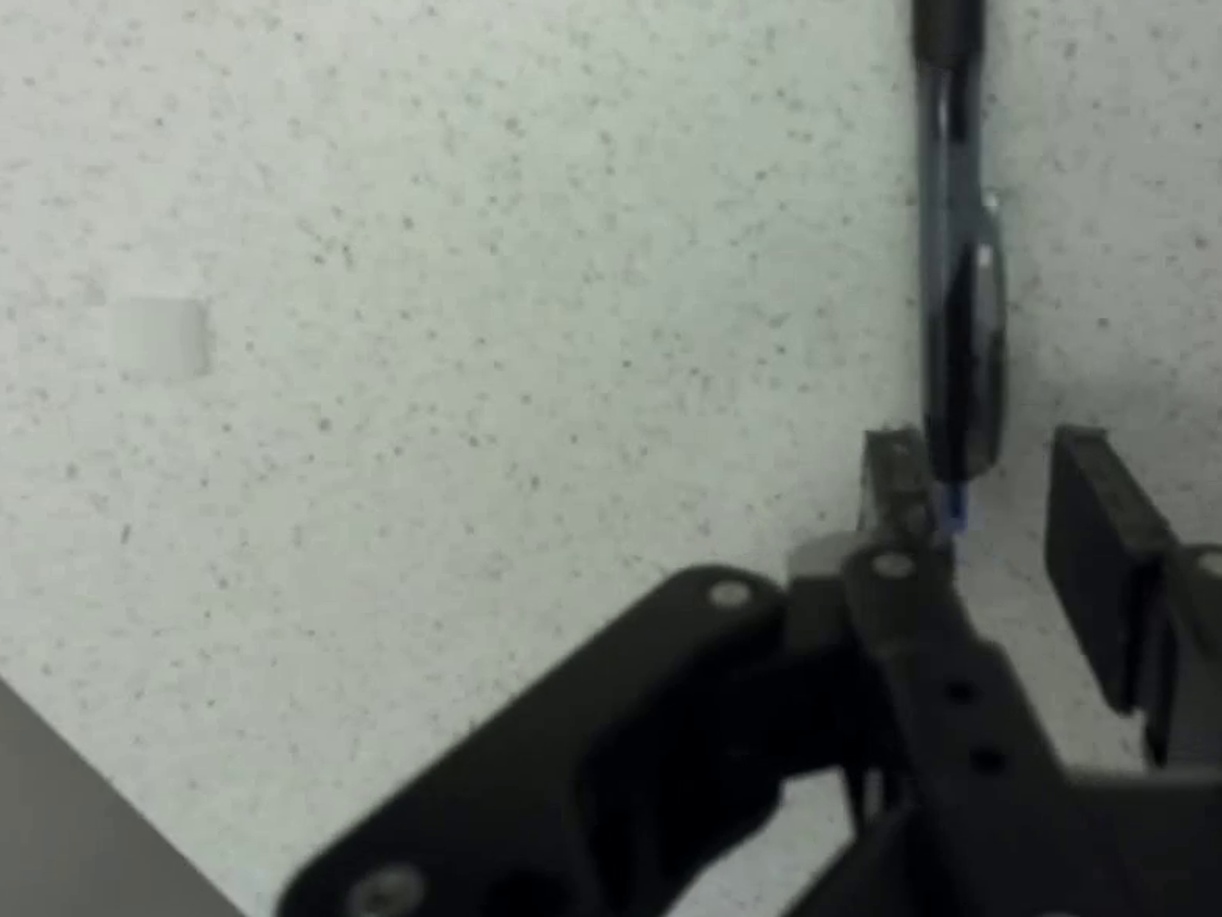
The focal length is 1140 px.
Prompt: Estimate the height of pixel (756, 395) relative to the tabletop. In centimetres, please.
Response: 0.0 cm

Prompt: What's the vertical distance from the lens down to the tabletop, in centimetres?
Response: 20.2 cm

